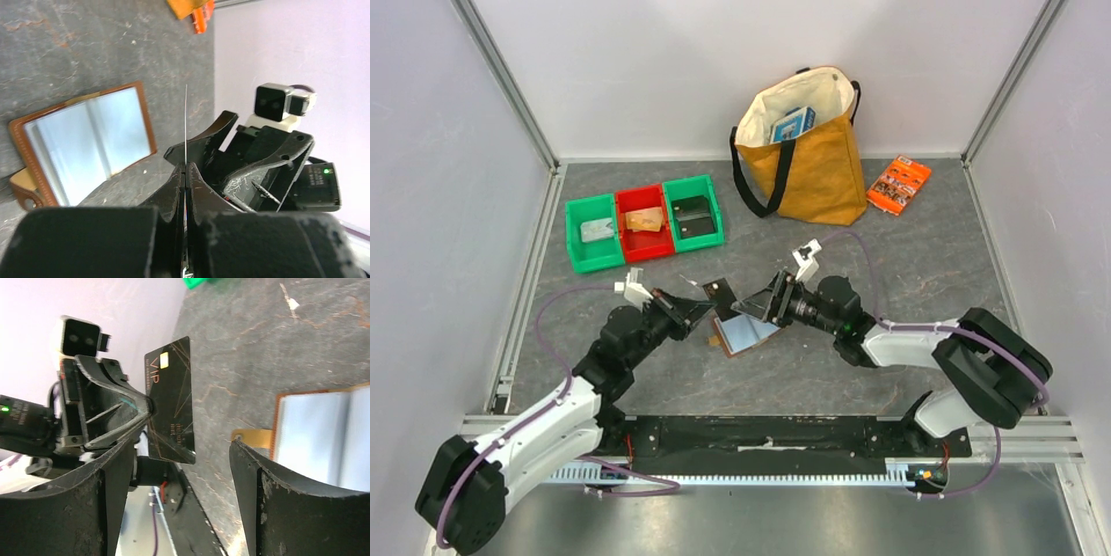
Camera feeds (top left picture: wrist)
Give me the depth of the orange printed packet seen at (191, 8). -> ~49.8 cm.
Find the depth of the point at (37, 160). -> ~19.5 cm.
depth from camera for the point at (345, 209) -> ~68.8 cm.
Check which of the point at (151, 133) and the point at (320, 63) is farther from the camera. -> The point at (320, 63).
